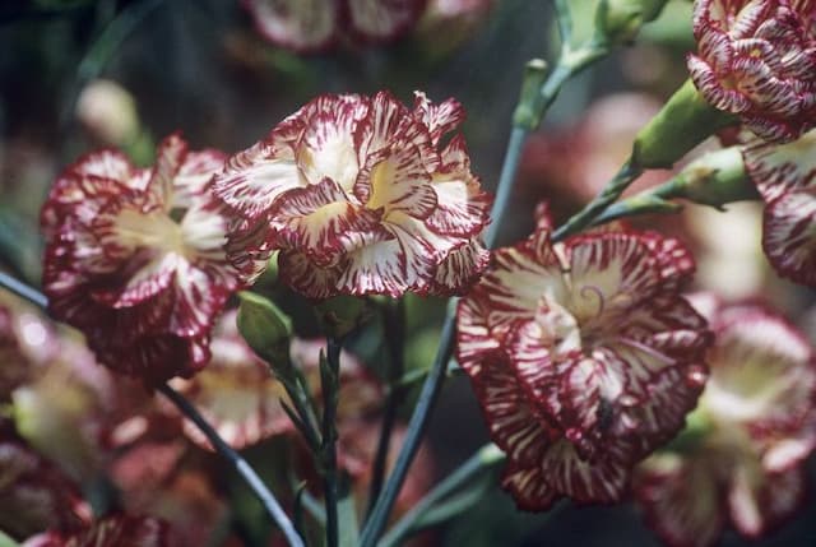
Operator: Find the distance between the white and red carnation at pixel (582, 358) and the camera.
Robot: Roughly 37.8 centimetres.
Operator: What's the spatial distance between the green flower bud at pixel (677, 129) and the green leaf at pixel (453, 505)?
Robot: Roughly 11.2 centimetres.
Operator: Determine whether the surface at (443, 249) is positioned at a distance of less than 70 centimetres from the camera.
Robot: Yes.
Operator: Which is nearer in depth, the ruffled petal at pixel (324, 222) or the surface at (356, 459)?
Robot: The ruffled petal at pixel (324, 222).
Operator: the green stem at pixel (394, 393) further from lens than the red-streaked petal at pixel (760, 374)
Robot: No.
